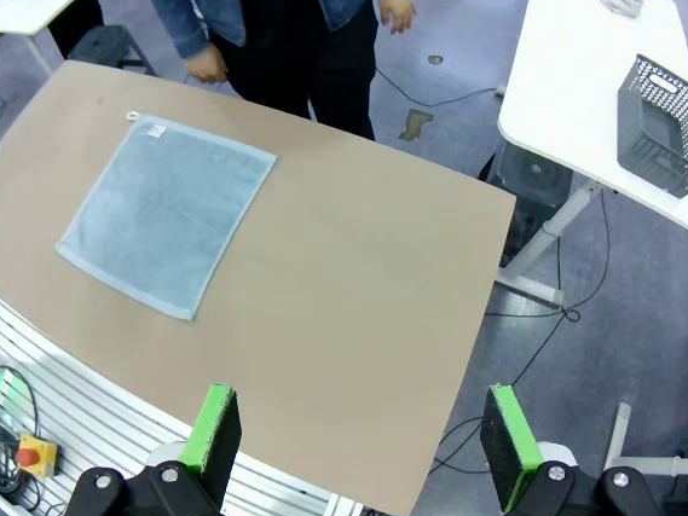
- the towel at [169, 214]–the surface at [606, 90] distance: 1.04 m
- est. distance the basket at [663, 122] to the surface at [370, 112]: 1.33 m
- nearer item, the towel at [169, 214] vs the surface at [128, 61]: the towel at [169, 214]
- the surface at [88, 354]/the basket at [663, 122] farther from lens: the basket at [663, 122]
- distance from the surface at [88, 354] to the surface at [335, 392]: 0.43 m
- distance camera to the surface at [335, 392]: 0.64 m
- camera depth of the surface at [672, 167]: 0.72 m
